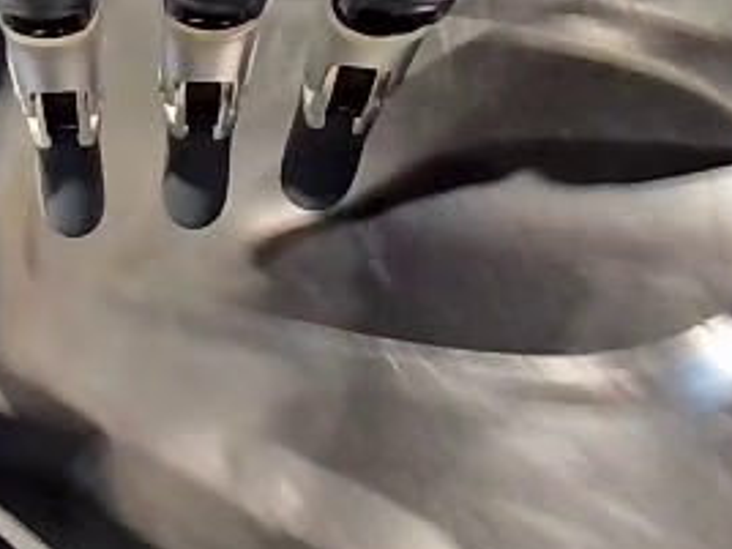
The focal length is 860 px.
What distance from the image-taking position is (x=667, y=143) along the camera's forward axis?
0.162m

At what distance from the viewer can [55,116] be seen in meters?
0.145

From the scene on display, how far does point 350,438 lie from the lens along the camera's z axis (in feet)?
0.648

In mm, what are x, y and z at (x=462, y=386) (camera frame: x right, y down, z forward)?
(19, 23, 183)

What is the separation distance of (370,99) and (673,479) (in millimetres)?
82

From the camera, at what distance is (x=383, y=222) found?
0.647ft

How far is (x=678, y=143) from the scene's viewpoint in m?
0.161

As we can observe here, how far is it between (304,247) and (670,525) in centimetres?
9.6

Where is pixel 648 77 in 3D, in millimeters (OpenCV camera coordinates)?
(45, -32, 165)

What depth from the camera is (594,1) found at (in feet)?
0.578

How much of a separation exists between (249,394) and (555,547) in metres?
0.083

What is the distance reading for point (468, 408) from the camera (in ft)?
0.596

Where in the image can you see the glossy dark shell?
(550, 195)

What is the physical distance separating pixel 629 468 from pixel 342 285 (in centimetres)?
7.1

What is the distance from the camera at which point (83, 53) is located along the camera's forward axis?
138mm
